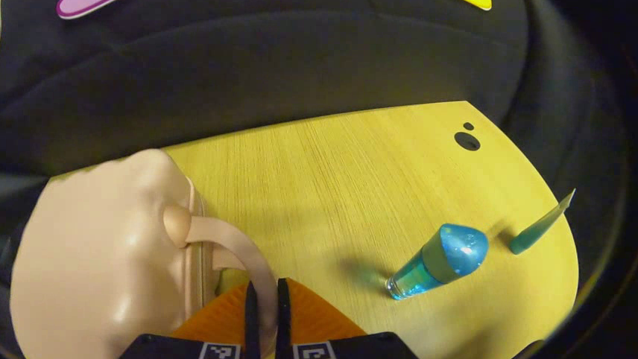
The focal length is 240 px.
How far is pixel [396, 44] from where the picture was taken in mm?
around 310 millimeters
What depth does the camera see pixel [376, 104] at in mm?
around 443 millimeters
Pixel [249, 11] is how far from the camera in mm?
around 206 millimeters
